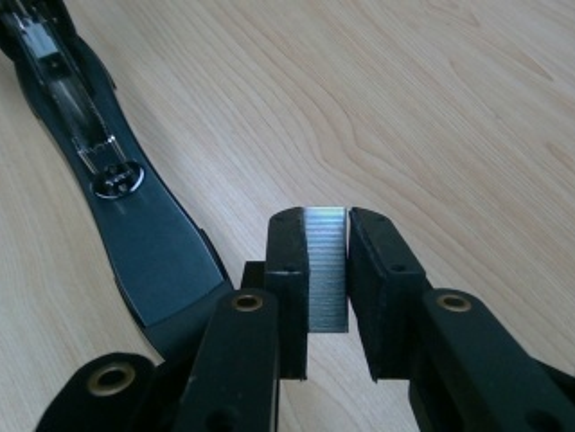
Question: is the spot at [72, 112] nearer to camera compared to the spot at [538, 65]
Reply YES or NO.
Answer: YES

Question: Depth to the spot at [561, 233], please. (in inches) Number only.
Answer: 8.9

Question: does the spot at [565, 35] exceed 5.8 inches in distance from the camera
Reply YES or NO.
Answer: YES

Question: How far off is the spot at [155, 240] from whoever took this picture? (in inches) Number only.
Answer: 8.0

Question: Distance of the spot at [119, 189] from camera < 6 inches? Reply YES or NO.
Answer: NO

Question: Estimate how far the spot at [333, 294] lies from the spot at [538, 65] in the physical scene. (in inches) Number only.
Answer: 11.5

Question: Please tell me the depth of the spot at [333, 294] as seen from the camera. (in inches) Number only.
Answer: 4.0

